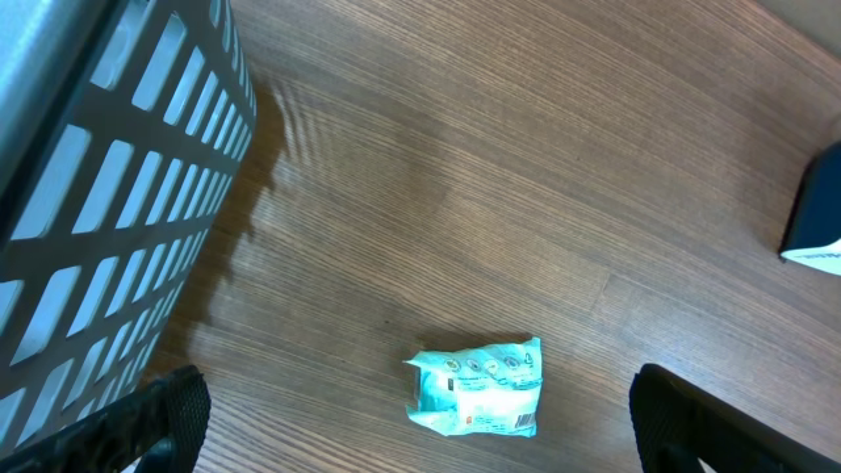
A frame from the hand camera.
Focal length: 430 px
Q1. Range to the teal packet?
A1. 31.7 cm

Q2. Should the hand be moved left or right to match up with the teal packet?
A2. right

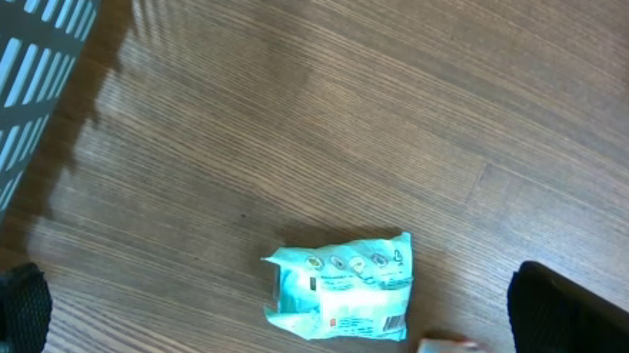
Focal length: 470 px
Q3. Range to the green packet?
A3. 31.5 cm

Q4. Should the hand be moved left or right to match up with the green packet?
A4. right

